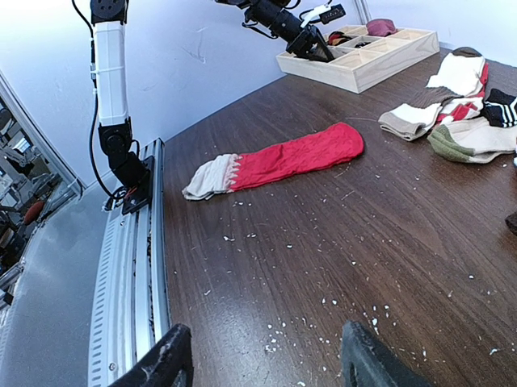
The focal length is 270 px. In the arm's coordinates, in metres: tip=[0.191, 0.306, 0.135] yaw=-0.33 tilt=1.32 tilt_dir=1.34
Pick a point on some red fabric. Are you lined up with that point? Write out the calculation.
Red fabric: pixel (327, 148)
Where the gripper would land if it went straight down: (330, 385)
Gap right in the image ~ 0.050 m
Gap up in the image ~ 0.279 m
Image right, in the arm's axes = (cos(yaw), sin(yaw)) = (cos(-0.33), sin(-0.33)) = (0.946, -0.324)
Image up, in the arm's axes = (-sin(yaw), cos(yaw)) = (0.324, 0.946)
Move = gap right * image right + gap up * image up = 0.050 * (0.946, -0.324) + 0.279 * (0.324, 0.946) = (0.138, 0.248) m
Goal = tip + move = (0.191, 0.306) + (0.138, 0.248) = (0.329, 0.554) m
Distance to move = sqrt(0.138**2 + 0.248**2) = 0.284 m
Lined up (within 0.02 m)? 0.284 >= 0.02, so no
